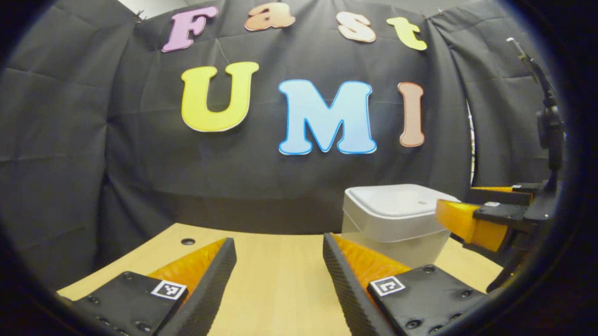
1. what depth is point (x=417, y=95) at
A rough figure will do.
approximately 81 cm
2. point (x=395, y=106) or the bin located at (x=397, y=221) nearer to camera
the bin located at (x=397, y=221)
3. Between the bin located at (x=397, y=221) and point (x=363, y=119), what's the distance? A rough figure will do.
approximately 61 cm
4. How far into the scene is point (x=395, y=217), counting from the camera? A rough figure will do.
approximately 28 cm
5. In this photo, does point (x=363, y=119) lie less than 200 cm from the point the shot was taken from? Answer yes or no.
yes
